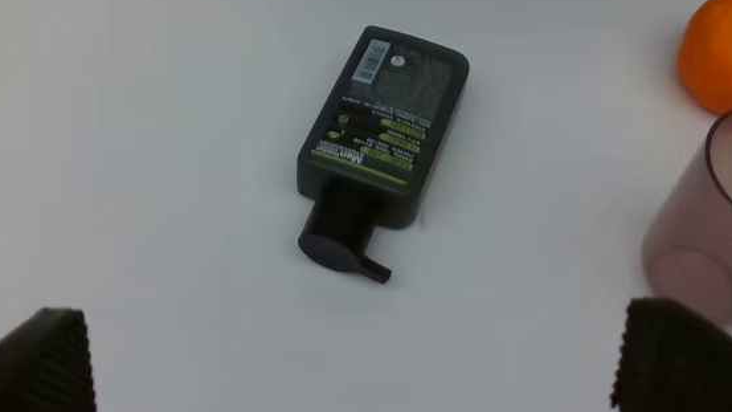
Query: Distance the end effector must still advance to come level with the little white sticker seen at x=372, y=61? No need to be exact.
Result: about 32 cm
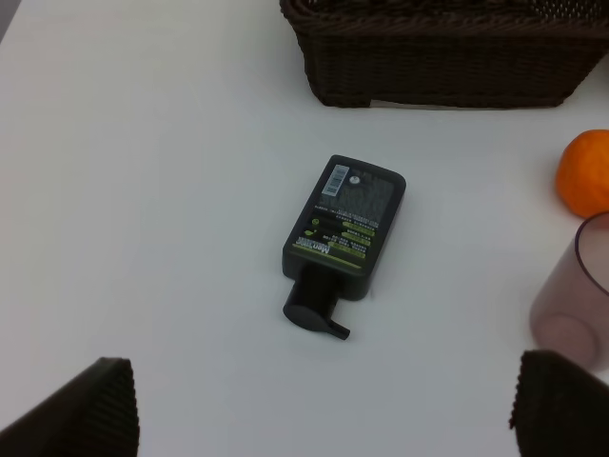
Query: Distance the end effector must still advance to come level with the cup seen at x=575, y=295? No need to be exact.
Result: about 20 cm
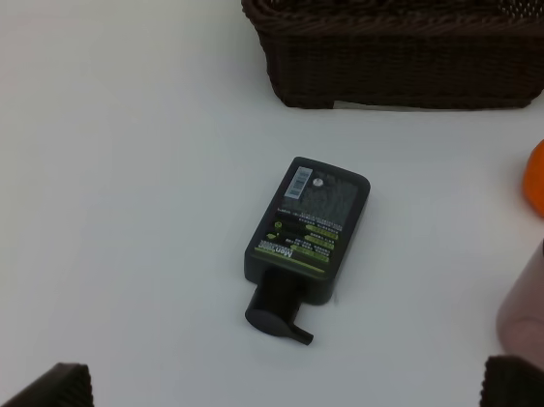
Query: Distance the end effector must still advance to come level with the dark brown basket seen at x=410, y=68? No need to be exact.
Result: about 40 cm
